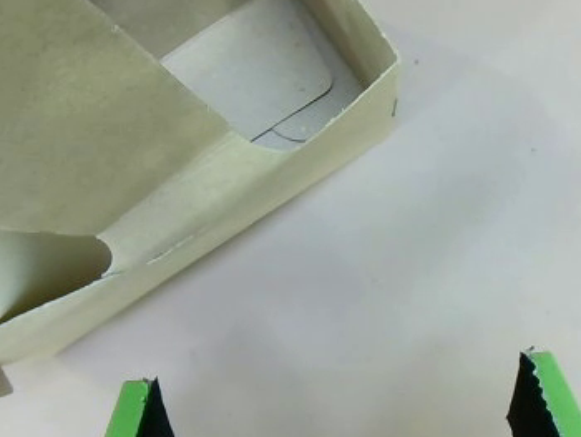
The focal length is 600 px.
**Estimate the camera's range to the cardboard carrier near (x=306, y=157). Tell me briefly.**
Somewhere near 197 mm.

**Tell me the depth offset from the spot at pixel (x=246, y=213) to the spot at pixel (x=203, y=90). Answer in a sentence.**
That's about 35 mm.

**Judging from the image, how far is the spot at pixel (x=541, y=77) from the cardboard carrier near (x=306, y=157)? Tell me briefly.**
About 113 mm, straight-line.

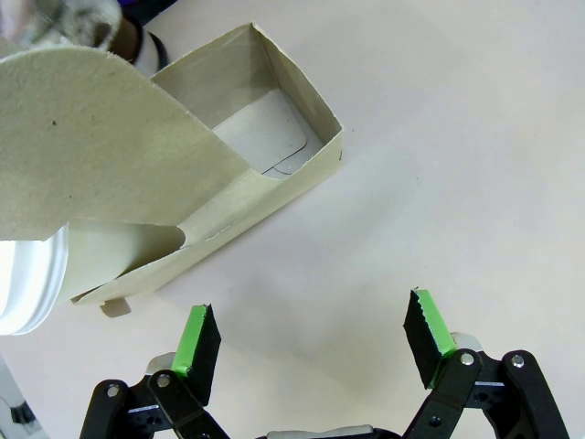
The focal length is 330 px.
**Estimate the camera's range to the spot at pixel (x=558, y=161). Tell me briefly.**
Somewhere near 215 mm.

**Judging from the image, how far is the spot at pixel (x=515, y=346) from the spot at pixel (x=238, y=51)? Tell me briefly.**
About 296 mm, straight-line.

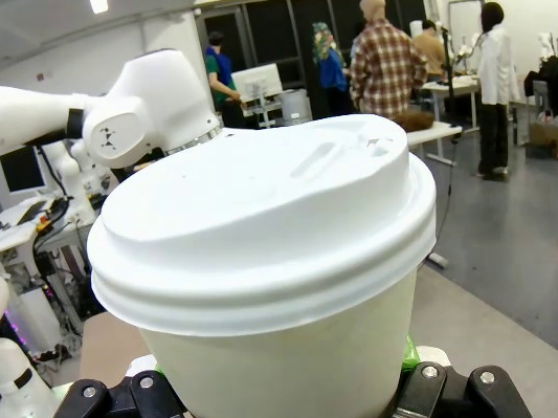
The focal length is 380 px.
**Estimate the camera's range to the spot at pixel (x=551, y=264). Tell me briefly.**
Somewhere near 2062 mm.

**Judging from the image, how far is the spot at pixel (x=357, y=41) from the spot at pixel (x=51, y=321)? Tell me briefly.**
About 2792 mm, straight-line.

